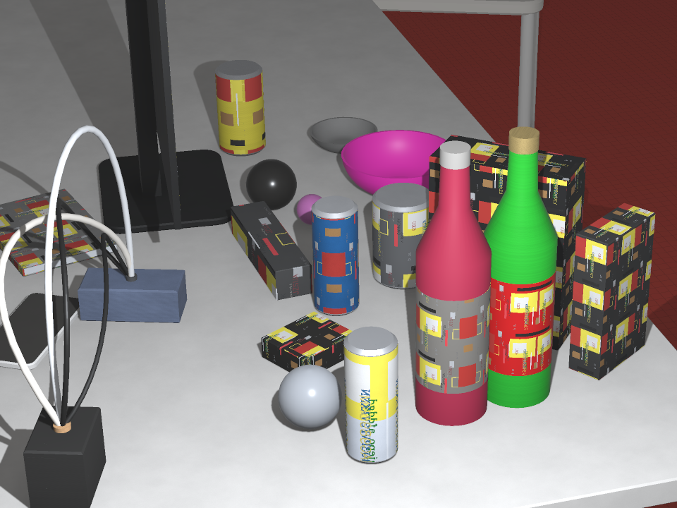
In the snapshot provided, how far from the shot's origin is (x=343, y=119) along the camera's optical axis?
7.683 feet

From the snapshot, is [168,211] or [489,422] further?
[168,211]

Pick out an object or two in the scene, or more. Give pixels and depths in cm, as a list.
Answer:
- can (336, 255): 185.8 cm

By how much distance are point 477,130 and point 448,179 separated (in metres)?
0.777

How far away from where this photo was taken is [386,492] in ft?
5.249

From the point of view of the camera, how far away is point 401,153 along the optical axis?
7.339 ft

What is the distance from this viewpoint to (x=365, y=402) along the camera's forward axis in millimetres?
1603

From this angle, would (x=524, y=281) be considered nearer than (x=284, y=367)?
Yes

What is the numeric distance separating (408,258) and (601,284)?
289 mm

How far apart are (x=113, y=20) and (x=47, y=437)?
135.2 cm

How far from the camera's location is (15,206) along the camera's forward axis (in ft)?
7.030

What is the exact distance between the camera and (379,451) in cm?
163.1

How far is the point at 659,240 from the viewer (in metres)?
3.431

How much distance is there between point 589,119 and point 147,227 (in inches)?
82.94

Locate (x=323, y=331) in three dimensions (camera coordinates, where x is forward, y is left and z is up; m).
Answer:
(1.818, 0.017, -0.087)

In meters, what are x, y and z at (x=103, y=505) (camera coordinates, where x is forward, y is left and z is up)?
(1.590, 0.229, -0.245)

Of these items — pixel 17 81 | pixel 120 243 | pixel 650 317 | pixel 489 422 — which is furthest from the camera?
pixel 650 317

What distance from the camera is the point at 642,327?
5.936 feet
